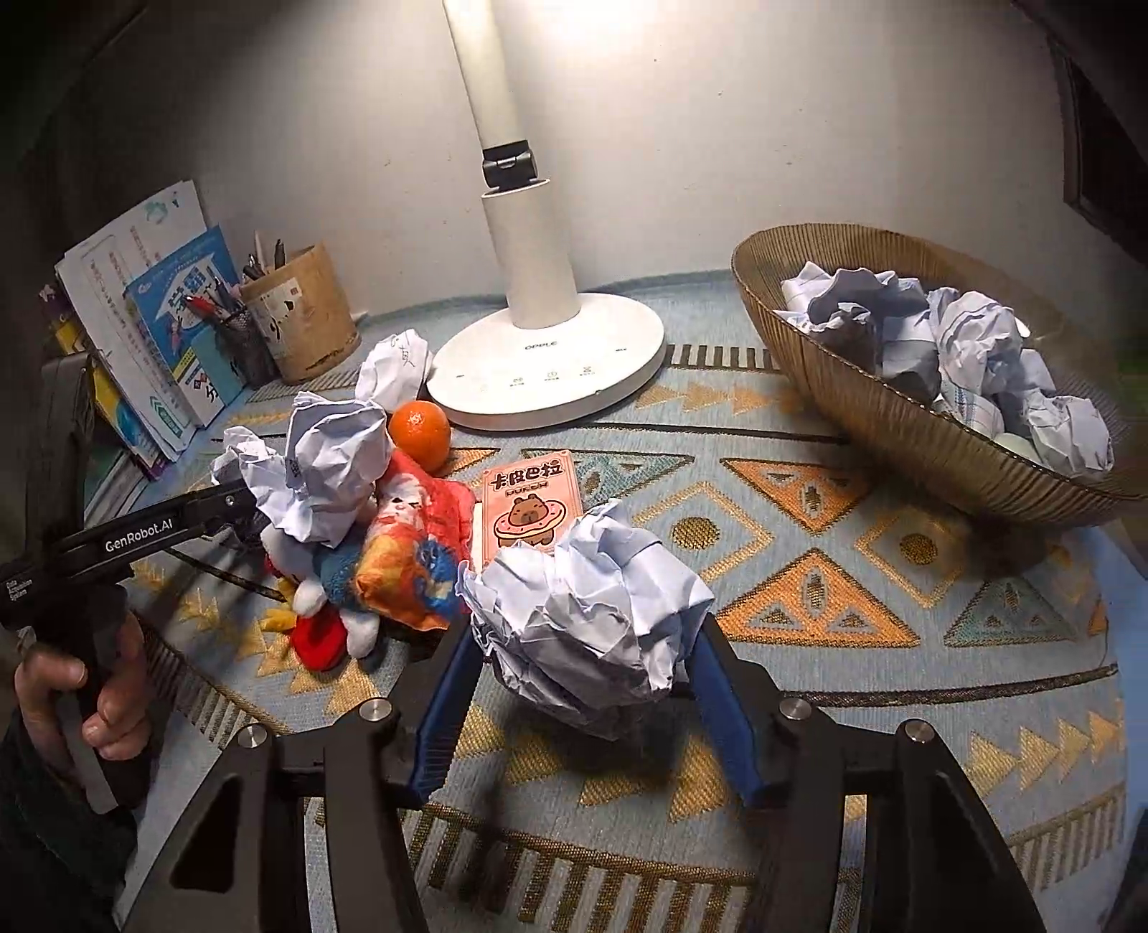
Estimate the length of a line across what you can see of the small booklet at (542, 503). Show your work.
Physical size ≈ 4.0 cm
Edge pixels: (482, 518), (579, 495)
Apparent size = √((579 - 482)² + (518 - 495)²) = 100 px
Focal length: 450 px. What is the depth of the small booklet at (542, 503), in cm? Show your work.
Distance from the camera = focal length × physical size / apparent size = 450 × 4.0 / 100 = 18.0 cm
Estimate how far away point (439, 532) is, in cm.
16.3
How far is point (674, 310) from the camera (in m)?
0.304
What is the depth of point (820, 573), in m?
0.153
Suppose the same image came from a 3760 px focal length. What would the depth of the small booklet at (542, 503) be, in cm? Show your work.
Distance from the camera = focal length × physical size / apparent size = 3760 × 4.0 / 100 = 150.4 cm
